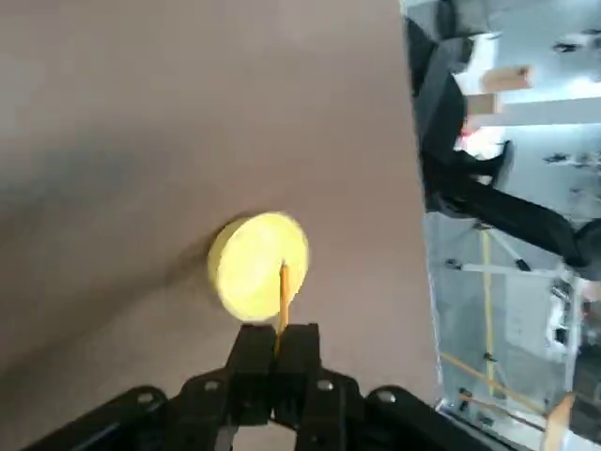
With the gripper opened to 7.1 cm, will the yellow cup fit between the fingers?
no
